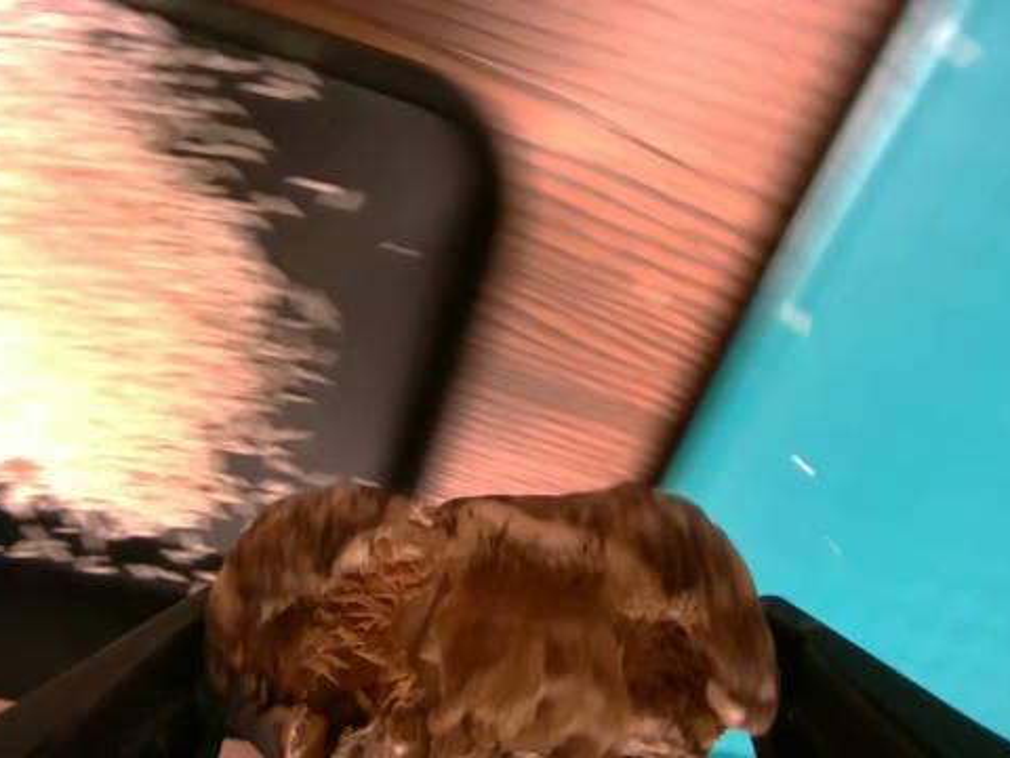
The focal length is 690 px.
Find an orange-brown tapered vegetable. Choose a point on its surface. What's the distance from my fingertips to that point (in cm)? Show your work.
Where the fingertips would meet: at (487, 623), depth ≈ 9.5 cm
Orange-brown tapered vegetable: at (485, 624), depth ≈ 7.2 cm
Ahead = object depth − fingertip depth = 7.2 − 9.5 = -2.3 cm
Right of the fingertips ≈ 0.0 cm
Down from the fingertips ≈ -0.8 cm
Total distance = √(ahead² + right² + down²) = √((-2.3)² + 0.0² + (-0.8)²) = 2.4 cm
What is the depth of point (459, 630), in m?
0.07
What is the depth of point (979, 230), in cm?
18.3
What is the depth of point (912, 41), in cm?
16.3
